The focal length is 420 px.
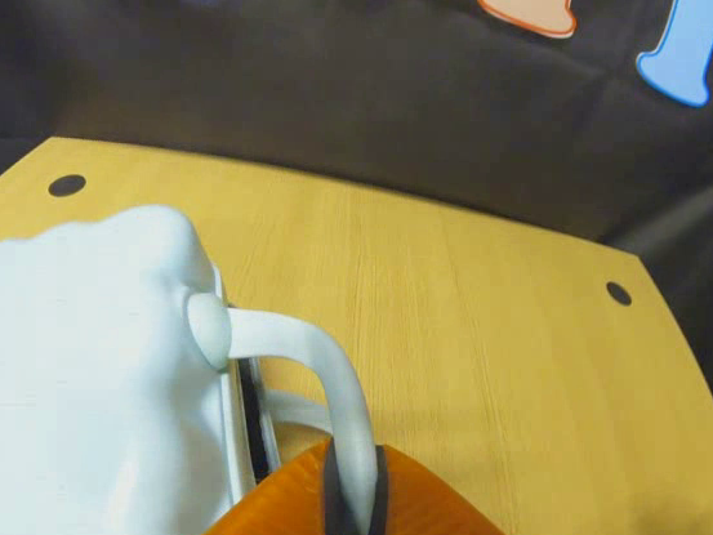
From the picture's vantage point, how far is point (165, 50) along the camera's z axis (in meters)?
0.43

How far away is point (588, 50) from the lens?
42.3cm

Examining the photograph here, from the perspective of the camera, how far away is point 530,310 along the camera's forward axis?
1.640 feet

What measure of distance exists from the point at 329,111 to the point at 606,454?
1.922ft

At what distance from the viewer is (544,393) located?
39.7 cm

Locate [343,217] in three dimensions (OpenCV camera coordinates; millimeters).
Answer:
(-18, -78, 555)

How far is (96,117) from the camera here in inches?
20.21

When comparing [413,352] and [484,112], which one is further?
[484,112]

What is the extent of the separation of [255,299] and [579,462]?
38.6cm

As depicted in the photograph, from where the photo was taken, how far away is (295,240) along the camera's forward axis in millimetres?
494

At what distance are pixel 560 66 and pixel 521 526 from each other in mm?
607

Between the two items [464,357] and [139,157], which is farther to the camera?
[139,157]

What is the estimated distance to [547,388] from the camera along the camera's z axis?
15.82 inches

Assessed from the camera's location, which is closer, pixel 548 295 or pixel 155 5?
pixel 155 5

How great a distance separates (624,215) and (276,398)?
67.9 centimetres

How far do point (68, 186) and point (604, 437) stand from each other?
76.9cm

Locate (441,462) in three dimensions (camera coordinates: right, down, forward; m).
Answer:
(0.072, 0.188, 0.311)

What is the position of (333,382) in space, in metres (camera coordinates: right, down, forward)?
(-0.008, 0.046, 0.142)

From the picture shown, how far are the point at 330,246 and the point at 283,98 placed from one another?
238 mm

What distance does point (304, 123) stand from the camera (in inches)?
21.07

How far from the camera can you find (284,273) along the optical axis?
1.463 feet
